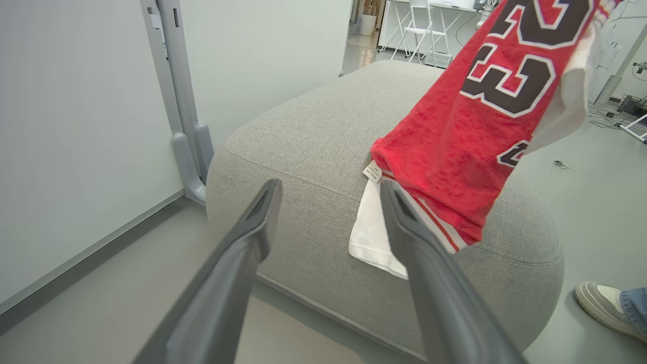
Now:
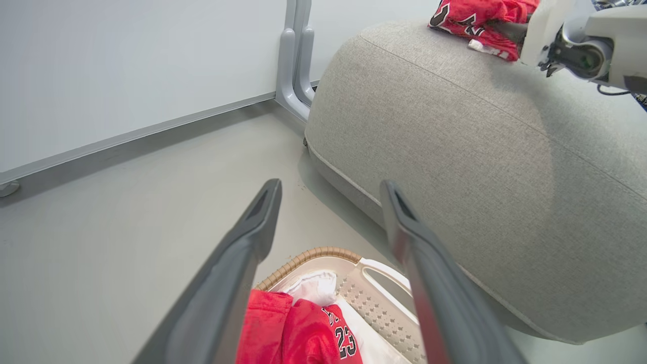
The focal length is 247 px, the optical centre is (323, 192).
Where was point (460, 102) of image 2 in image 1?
[312, 199]
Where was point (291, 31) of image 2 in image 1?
[181, 134]
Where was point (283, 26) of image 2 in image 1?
[171, 132]
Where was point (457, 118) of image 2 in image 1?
[313, 213]
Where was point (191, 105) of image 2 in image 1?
[93, 233]
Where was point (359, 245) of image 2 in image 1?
[285, 329]
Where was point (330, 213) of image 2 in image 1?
[253, 303]
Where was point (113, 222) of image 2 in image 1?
out of view
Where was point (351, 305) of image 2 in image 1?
out of view
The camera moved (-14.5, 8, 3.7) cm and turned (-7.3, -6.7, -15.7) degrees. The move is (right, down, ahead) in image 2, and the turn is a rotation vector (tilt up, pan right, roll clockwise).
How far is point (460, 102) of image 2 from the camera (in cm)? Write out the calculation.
In image 1: (312, 199)
Lens distortion: small
With the camera's turn undone = (312, 199) rotated by (7.3, 6.7, 15.7) degrees = (343, 168)
Disparity in x = 343 - 460 = -117 px
Pixels from centre = 343 - 323 = 20 px
Depth = (focal length · move right - pixels from centre · move ahead) / disparity = (247 · (-14.5) - 20 · 3.7) / (-117) = (-3581.5 - 74) / (-117) = -3655.5 / (-117) = 31.2 cm
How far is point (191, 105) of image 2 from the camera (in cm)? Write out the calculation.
In image 1: (93, 233)
Lens distortion: too large to triangulate
Depth ≈ 52.2 cm
